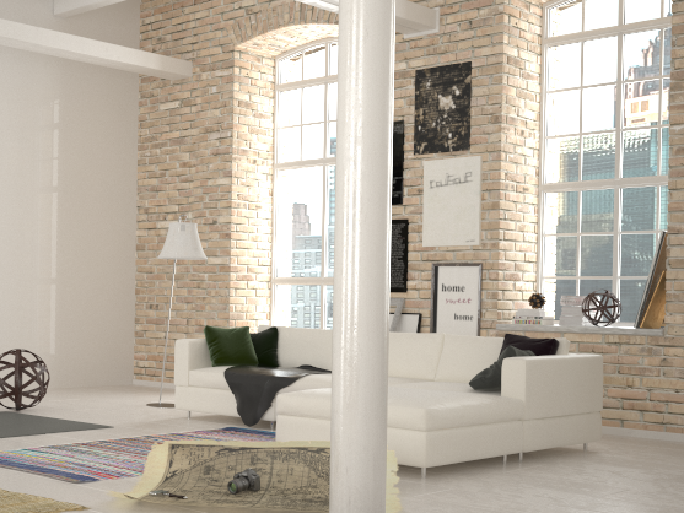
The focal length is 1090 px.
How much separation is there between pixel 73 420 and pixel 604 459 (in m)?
4.09

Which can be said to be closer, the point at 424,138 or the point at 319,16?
the point at 424,138

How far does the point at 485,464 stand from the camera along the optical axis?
704 centimetres

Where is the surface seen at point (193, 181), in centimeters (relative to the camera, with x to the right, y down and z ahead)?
(-165, -84, 1212)

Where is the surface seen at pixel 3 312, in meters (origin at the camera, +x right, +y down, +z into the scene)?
(-3.57, 0.58, 11.20)

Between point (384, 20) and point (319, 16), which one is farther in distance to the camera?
point (319, 16)

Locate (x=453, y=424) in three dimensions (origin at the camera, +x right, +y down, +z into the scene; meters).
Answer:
(0.64, 0.98, 6.48)

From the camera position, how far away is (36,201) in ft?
38.0

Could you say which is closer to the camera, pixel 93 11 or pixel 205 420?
pixel 205 420

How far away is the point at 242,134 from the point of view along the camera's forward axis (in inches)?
468

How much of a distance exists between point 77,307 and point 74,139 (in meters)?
1.88

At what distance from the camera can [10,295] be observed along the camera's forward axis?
444 inches

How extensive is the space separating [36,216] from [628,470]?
7.03 metres

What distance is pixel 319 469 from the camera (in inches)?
233

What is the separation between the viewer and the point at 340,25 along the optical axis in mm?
4744

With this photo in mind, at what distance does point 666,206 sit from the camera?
957cm

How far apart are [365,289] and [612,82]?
594cm

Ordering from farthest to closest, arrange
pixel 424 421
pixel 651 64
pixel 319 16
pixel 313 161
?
1. pixel 313 161
2. pixel 319 16
3. pixel 651 64
4. pixel 424 421

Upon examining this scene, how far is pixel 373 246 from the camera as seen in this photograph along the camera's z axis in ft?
15.2

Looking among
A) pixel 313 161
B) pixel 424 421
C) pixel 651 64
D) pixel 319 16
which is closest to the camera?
pixel 424 421

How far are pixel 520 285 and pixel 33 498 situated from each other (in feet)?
18.8

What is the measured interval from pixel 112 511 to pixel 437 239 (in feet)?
18.2

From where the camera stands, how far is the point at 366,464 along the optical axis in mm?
4601
